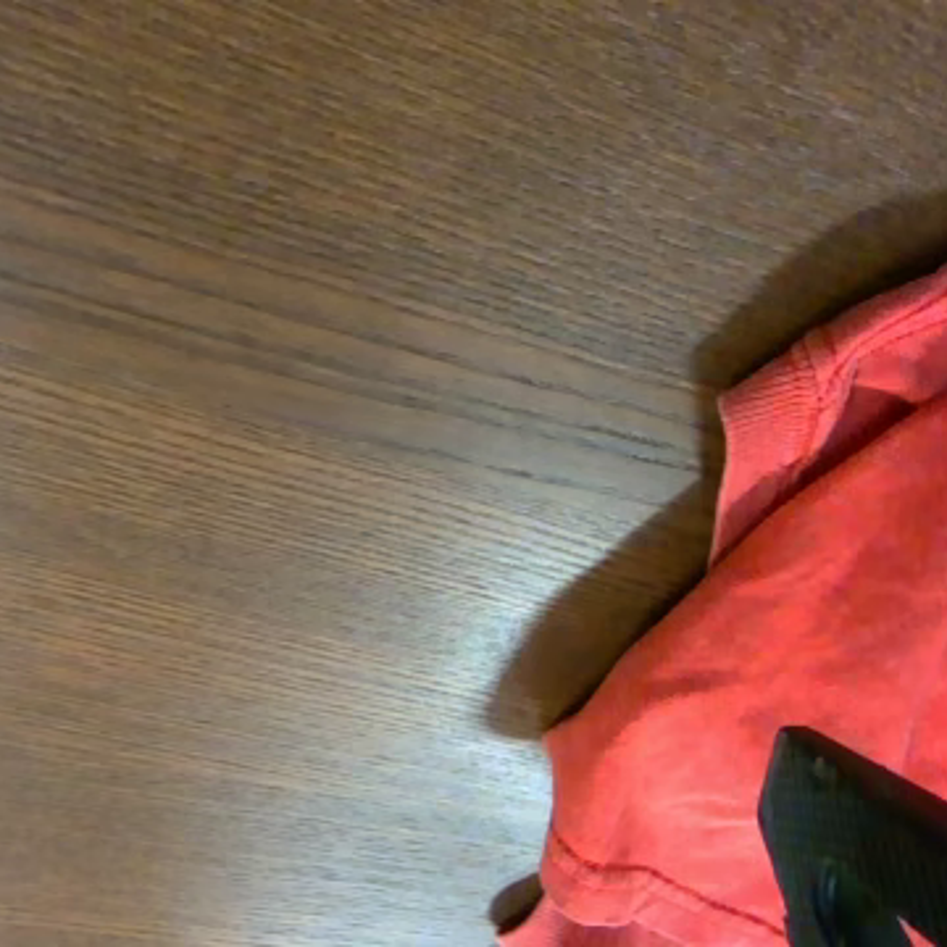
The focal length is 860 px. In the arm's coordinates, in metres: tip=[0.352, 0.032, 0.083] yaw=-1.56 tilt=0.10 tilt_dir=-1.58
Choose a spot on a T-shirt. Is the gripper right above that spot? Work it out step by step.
T-shirt: at (940, 606)
Going straight down, the gripper lands at: (308, 437)
Offset right in the picture ≈ 0.132 m
Offset up in the picture ≈ -0.029 m
Picture right, in the arm's axes = (cos(yaw), sin(yaw)) = (cos(-1.56), sin(-1.56)) = (0.011, -1.000)
Picture up, in the arm's axes = (-sin(yaw), cos(yaw)) = (1.000, 0.011)
Move = offset right · picture right + offset up · picture up = 0.132 · (0.011, -1.000) + (-0.029) · (1.000, 0.011) = (-0.028, -0.132) m
Target = tip + move = (0.352, 0.032) + (-0.028, -0.132) = (0.324, -0.100) m
Distance to move = √((-0.028)² + (-0.132)²) = 0.135 m
Lined up (within 0.02 m)? 0.135 ≥ 0.02, so no
